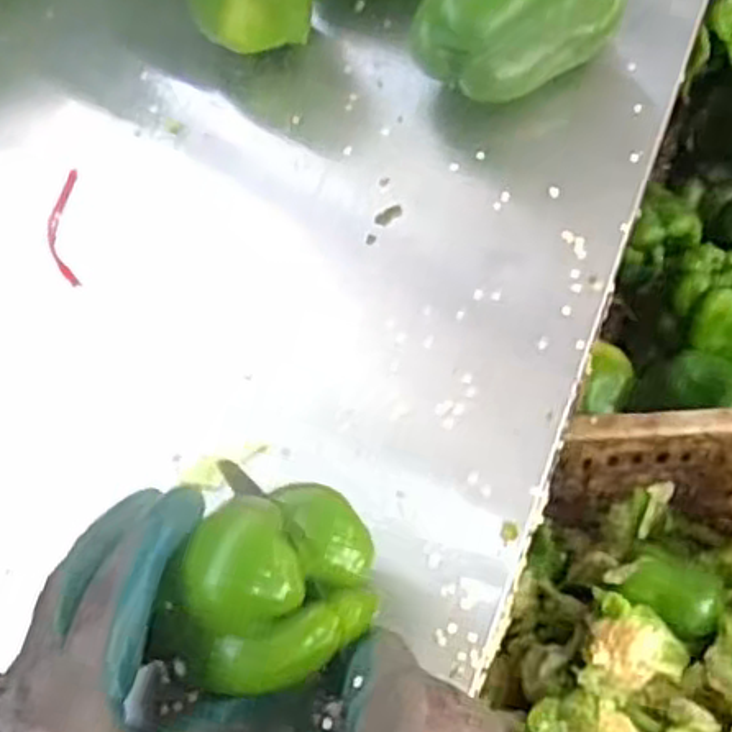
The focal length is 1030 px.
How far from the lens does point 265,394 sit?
52.9 cm

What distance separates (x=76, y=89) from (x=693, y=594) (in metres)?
0.485

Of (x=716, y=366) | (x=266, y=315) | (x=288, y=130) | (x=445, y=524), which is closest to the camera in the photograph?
(x=445, y=524)

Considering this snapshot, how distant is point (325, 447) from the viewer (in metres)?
0.512

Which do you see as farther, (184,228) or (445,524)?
(184,228)

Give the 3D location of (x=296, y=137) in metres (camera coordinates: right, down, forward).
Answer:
(-0.040, -0.133, 0.602)

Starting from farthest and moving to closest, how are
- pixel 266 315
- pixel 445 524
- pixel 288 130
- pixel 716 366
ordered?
1. pixel 716 366
2. pixel 288 130
3. pixel 266 315
4. pixel 445 524

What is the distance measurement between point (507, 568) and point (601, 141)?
9.93 inches

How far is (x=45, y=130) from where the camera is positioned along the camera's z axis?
62.3 centimetres

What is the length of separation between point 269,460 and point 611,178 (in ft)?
0.800

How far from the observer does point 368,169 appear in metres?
0.583

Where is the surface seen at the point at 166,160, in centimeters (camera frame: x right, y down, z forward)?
(-11.6, -12.0, 60.7)

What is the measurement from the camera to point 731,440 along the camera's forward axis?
2.059ft

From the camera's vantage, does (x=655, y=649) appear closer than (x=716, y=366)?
Yes

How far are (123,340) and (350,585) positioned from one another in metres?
0.214

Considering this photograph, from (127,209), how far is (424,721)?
35.3cm

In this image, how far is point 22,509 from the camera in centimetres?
51.3

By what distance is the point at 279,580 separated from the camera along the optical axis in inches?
15.71

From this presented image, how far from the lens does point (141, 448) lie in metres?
0.521

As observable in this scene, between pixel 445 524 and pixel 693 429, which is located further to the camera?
pixel 693 429

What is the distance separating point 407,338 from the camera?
1.745ft

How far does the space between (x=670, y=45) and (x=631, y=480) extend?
0.280m

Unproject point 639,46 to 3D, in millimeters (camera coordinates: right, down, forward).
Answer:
(163, -191, 606)
